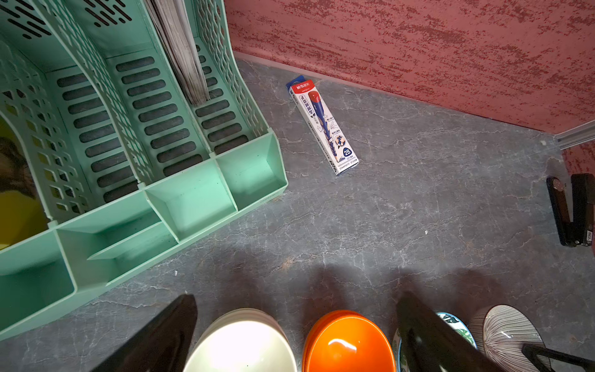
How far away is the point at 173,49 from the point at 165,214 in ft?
0.613

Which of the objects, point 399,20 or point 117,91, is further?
point 399,20

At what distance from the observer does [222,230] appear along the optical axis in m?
0.316

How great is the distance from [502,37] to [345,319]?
507mm

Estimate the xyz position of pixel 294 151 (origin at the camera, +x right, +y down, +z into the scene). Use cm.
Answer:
(-0.2, -5.6, 38.1)

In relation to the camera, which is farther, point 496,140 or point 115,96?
point 496,140

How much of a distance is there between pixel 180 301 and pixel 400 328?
9.7 cm

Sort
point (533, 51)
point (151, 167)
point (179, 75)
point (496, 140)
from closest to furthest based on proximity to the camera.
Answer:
1. point (179, 75)
2. point (151, 167)
3. point (533, 51)
4. point (496, 140)

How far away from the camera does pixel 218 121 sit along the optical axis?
360 mm

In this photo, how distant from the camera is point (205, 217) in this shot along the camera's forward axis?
0.290 metres

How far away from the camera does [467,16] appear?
0.337 meters

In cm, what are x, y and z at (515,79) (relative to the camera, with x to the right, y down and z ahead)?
(46.8, -20.8, 44.3)

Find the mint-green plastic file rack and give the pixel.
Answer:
(161, 180)

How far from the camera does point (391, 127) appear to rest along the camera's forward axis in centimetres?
44.7

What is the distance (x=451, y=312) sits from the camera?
365mm

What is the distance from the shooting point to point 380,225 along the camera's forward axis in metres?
0.380

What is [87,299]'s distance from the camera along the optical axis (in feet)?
0.807

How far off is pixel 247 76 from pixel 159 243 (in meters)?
0.307
